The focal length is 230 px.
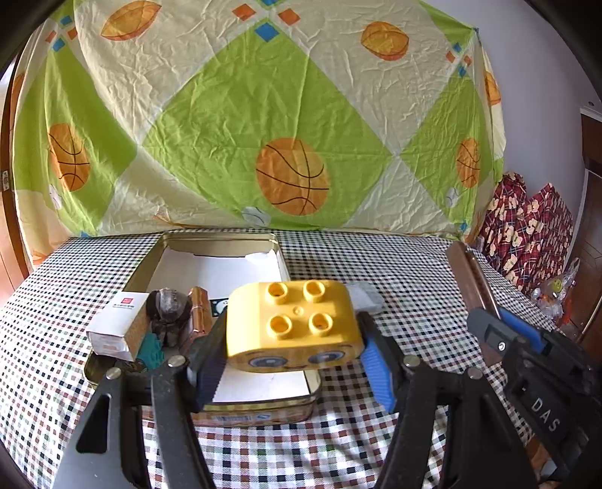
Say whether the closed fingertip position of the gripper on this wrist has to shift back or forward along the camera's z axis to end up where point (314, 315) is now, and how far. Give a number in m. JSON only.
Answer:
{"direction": "back", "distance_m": 0.045}

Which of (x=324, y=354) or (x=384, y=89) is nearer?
(x=324, y=354)

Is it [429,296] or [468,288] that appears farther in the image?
[429,296]

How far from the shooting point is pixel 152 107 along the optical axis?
29.9cm

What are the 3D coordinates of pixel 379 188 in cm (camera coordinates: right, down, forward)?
(19.8, -16.0, 49.6)

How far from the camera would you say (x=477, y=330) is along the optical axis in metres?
0.109

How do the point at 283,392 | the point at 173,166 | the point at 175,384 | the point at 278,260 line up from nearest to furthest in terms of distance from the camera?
the point at 175,384, the point at 283,392, the point at 278,260, the point at 173,166

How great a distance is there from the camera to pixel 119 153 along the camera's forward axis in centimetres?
33.3

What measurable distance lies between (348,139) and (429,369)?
0.463 m

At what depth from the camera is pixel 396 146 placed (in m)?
0.453

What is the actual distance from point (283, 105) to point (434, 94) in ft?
1.335

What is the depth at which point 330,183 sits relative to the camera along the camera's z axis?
463 millimetres

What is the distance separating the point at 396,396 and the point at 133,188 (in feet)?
1.716

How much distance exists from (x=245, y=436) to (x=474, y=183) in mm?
824

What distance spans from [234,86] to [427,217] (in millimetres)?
580

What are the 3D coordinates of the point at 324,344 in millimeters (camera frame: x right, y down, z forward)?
(11, 33, 83)

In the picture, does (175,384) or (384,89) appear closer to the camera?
(175,384)

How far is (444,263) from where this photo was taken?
46.7 cm

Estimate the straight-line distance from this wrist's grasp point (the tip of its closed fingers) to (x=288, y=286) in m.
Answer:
0.041

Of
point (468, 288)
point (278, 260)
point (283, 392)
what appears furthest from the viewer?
point (278, 260)

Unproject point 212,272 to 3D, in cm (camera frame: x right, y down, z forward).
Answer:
(-12.6, 2.4, 33.9)

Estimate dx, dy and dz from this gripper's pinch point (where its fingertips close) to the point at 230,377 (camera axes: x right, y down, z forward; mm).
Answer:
(-60, 78, 58)

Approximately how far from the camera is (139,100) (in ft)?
0.926

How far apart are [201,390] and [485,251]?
0.958 m

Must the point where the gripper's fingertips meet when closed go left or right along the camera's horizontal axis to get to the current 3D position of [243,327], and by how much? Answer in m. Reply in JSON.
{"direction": "left", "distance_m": 0.020}

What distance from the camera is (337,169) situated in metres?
0.452

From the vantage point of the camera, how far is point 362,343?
0.094 m
